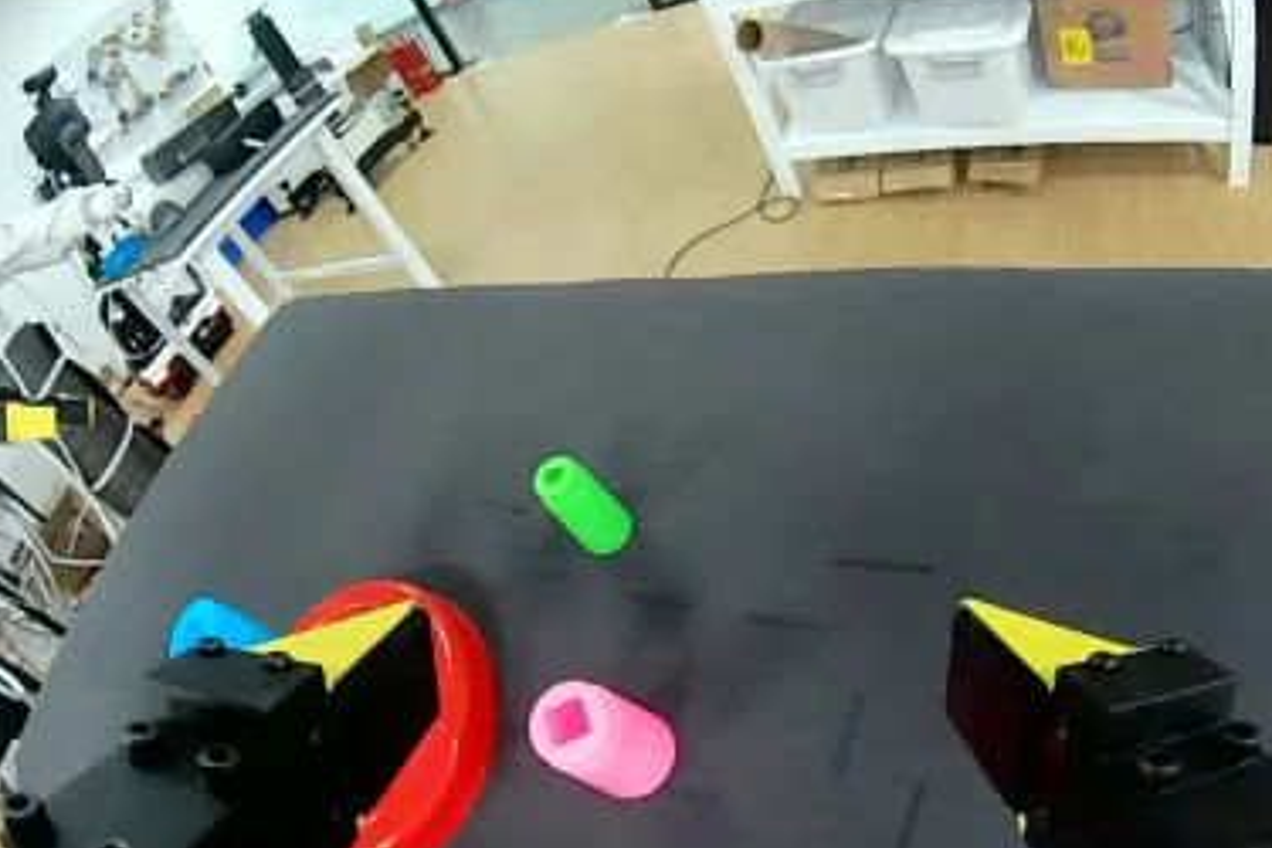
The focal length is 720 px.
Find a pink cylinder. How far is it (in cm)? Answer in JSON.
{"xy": [595, 734], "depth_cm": 22.9}
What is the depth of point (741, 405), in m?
0.382
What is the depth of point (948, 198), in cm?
154.1
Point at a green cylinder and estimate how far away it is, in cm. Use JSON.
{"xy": [588, 507], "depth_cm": 32.7}
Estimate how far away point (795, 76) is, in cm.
149.8
